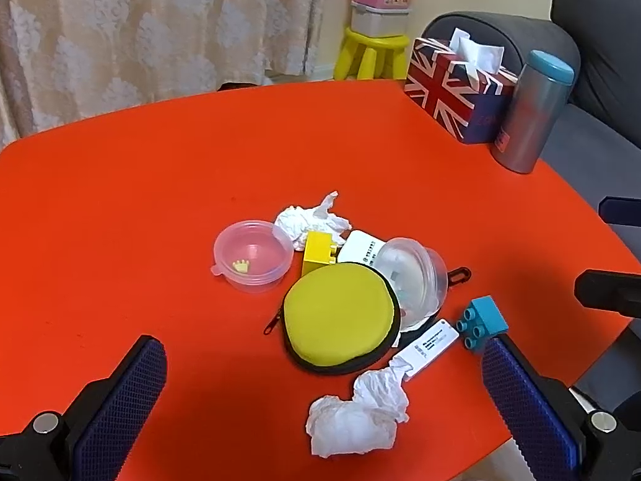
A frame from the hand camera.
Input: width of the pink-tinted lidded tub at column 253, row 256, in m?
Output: 0.061
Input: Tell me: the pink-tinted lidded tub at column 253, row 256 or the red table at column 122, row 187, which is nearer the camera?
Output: pink-tinted lidded tub
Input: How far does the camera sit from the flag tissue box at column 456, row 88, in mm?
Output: 464
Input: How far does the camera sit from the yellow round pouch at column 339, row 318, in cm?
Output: 23.3
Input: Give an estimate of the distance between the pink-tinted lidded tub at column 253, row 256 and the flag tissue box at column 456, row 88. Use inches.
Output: 14.1
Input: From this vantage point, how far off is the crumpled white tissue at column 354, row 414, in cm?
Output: 19.6
